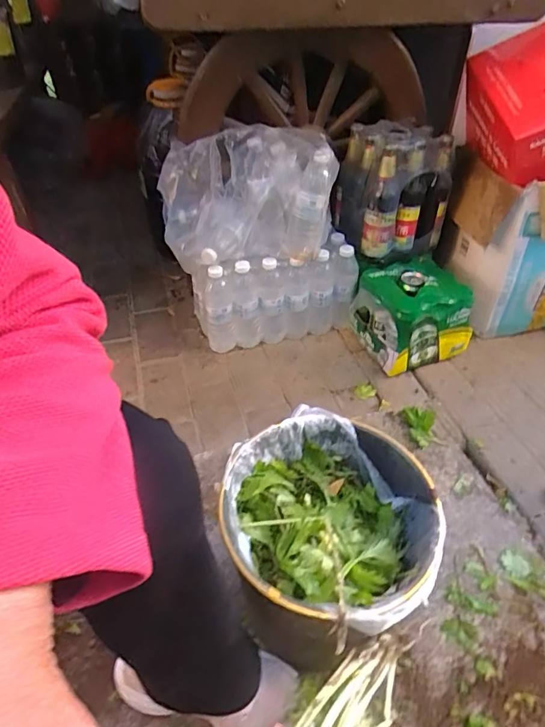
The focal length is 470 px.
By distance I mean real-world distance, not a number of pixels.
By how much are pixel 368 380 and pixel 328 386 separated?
0.313 ft

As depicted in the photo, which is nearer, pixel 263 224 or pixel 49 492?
pixel 49 492

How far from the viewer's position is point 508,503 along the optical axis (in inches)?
31.82

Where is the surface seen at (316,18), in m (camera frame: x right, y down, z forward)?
(0.070, -0.544, 0.737)

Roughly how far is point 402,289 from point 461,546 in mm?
534

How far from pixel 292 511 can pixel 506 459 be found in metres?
0.530

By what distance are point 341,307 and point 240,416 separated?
0.358 meters

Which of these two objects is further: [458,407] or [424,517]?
[458,407]

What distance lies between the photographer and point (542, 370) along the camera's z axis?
3.500 feet

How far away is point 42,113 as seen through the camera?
5.151ft

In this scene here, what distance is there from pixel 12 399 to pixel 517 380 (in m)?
1.051

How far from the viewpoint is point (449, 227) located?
113.0cm

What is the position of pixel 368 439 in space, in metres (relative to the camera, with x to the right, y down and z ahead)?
(0.123, 0.098, 0.600)

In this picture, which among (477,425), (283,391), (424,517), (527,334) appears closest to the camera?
(424,517)

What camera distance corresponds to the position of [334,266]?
3.636 ft

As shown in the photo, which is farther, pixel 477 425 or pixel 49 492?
pixel 477 425

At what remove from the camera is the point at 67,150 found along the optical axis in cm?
158.3

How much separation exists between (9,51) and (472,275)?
1175 millimetres

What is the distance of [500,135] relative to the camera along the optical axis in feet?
3.272

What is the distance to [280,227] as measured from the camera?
1.017 m

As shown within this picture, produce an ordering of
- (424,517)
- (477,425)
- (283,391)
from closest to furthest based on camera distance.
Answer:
(424,517) → (477,425) → (283,391)

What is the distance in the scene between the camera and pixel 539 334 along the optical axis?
1.165 metres

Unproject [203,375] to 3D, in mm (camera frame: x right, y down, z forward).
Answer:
(-160, 27, 1086)
